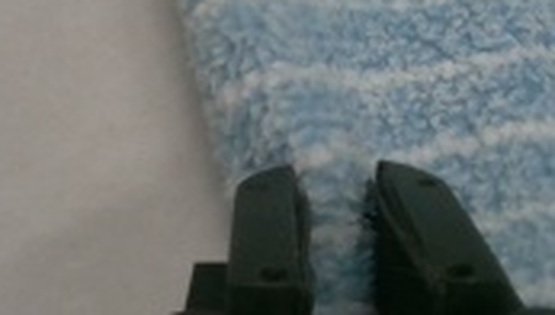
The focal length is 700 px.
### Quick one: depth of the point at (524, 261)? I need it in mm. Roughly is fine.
~114 mm

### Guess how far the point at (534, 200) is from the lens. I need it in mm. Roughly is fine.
~120 mm

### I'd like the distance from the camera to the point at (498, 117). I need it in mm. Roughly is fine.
~127 mm

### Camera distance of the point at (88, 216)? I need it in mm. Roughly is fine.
~116 mm

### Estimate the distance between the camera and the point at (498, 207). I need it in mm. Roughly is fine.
~118 mm

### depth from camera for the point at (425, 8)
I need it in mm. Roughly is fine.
~136 mm

